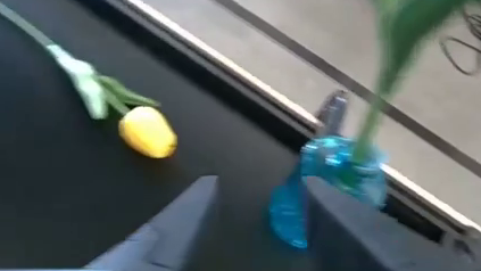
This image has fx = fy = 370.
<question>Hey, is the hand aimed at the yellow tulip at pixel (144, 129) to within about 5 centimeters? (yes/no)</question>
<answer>no</answer>
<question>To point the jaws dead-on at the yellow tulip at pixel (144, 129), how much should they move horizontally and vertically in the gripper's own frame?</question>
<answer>left by 3.3 inches and down by 2.0 inches</answer>
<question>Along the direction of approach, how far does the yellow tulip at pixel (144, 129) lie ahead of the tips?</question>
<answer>7.7 inches</answer>
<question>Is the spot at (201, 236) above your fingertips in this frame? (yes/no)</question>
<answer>no</answer>
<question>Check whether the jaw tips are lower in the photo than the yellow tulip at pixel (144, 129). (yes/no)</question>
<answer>yes</answer>
